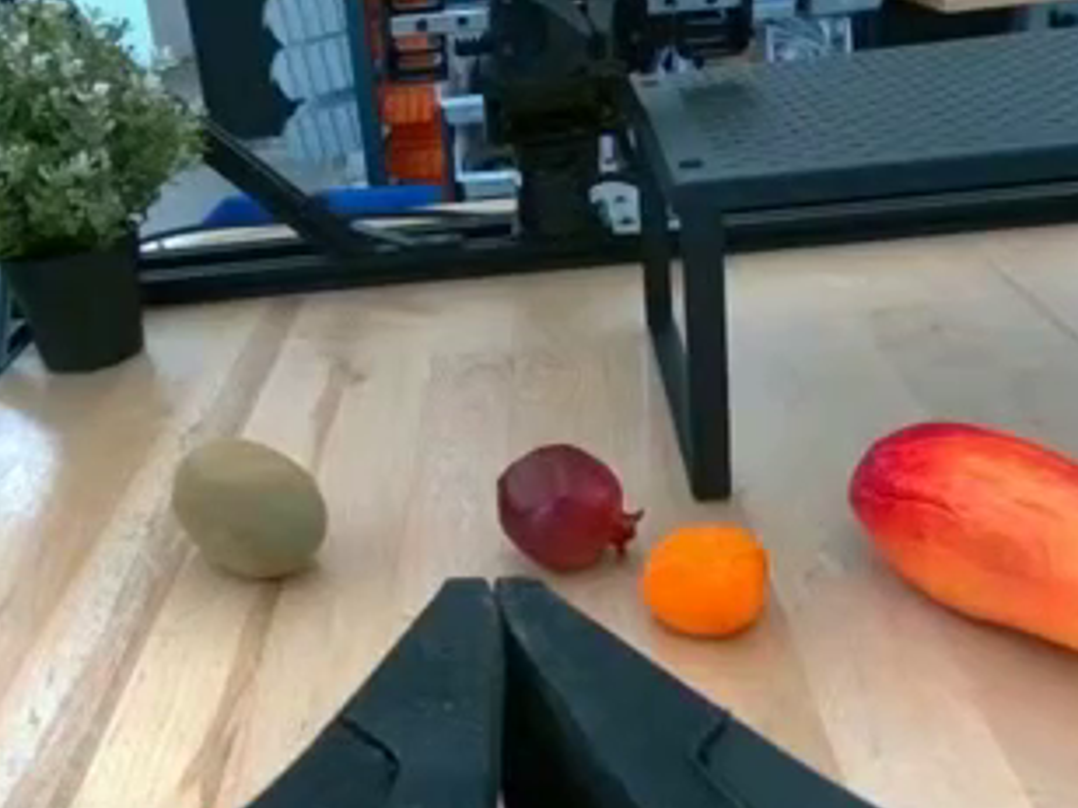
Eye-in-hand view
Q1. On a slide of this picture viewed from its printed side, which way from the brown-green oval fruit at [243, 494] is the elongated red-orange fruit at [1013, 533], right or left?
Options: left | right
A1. right

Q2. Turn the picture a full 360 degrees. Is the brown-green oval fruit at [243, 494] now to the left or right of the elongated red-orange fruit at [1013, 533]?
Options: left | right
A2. left

